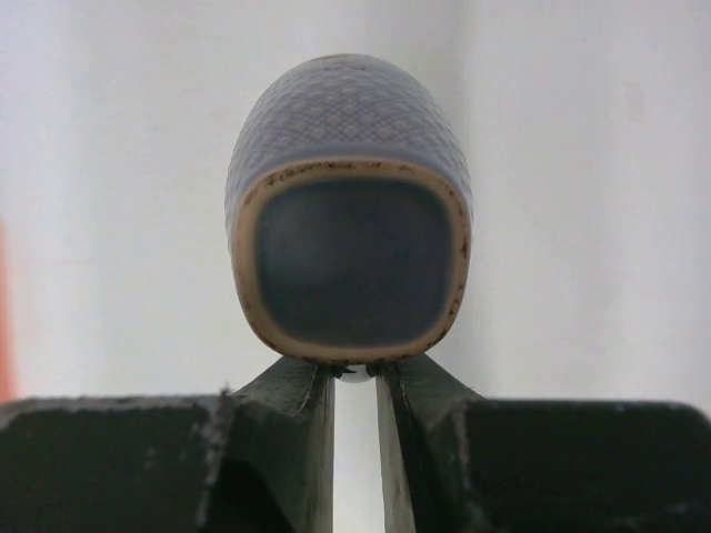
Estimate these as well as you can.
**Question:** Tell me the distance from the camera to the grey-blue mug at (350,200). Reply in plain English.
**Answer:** The depth is 0.074 meters.

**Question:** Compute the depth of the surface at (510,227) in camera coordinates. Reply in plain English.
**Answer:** I'd say 0.284 meters.

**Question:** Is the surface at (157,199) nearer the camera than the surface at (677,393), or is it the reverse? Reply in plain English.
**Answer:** The surface at (677,393) is closer.

